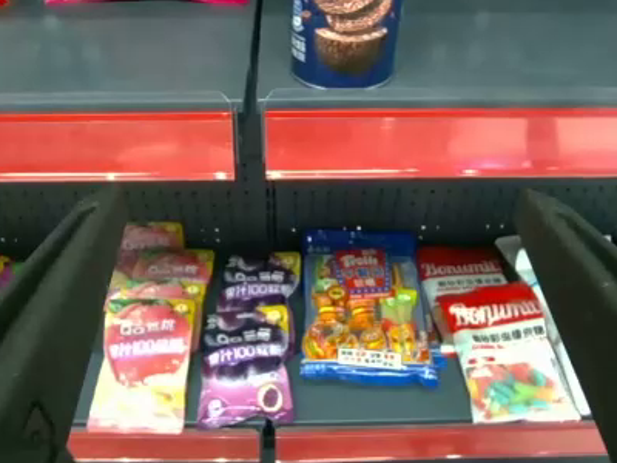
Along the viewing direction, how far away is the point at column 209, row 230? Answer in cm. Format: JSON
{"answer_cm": 74.2}

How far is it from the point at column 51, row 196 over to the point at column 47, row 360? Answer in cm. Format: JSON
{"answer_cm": 68.2}

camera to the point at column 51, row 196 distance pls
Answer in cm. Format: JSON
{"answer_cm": 68.2}

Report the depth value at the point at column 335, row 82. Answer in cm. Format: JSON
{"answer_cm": 29.0}

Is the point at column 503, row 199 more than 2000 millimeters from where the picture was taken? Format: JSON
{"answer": false}

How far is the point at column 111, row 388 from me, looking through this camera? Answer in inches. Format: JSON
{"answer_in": 22.6}

